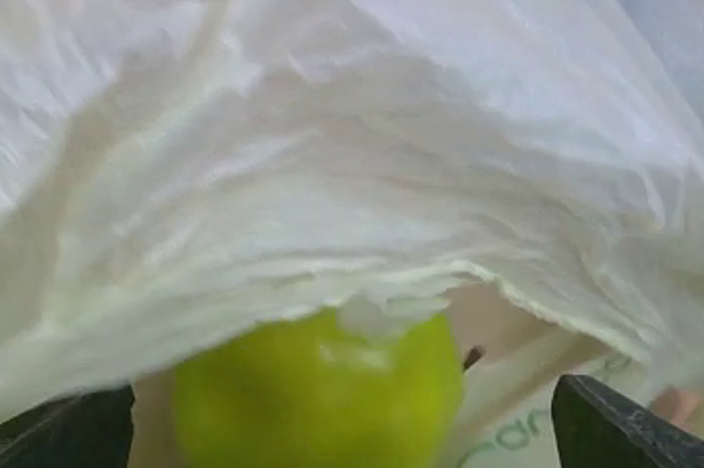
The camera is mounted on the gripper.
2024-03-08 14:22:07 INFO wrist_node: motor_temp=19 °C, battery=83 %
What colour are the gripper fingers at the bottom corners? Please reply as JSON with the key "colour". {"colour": "black"}
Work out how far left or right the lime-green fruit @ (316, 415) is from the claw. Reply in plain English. Seen from the wrist camera, the lime-green fruit @ (316, 415) is offset from the fingertips by 0.3 inches to the left.
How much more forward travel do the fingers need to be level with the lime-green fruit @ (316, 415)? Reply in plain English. The approach-axis offset between the TCP and the lime-green fruit @ (316, 415) is 0.5 inches.
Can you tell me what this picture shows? A shiny yellow-green fruit, probably an apple, sits partly under a crumpled white sheet or bag, with two dark gripper fingers at the bottom edges.
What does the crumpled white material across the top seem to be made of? It looks like thin plastic or tissue-like paper.
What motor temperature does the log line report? 19 °C
